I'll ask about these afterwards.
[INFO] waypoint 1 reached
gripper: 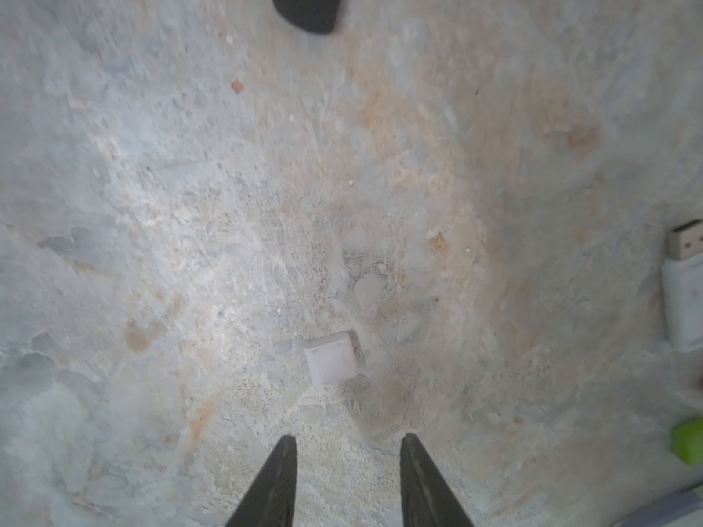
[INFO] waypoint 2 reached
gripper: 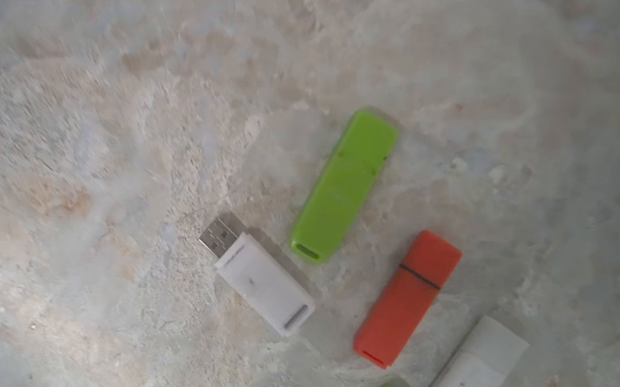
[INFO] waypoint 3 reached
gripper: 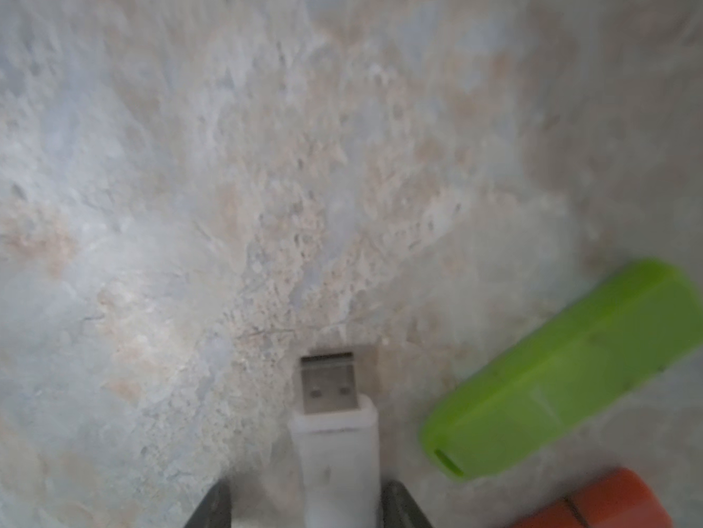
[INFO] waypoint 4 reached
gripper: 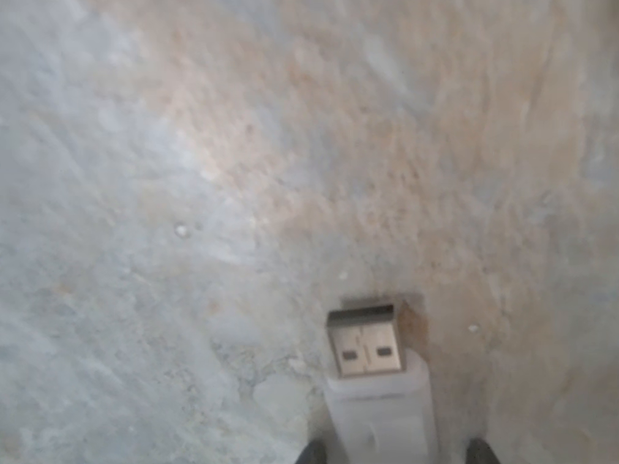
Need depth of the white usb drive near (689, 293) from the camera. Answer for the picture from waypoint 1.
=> I'd say 0.135 m.
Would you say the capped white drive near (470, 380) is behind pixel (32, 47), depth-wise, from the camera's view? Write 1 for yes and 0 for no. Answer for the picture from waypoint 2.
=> 1
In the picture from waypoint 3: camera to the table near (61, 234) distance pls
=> It's roughly 0.065 m from the lens.
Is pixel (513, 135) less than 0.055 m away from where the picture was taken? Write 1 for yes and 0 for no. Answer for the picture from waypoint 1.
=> 0
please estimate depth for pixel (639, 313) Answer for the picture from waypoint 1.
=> Approximately 0.136 m.
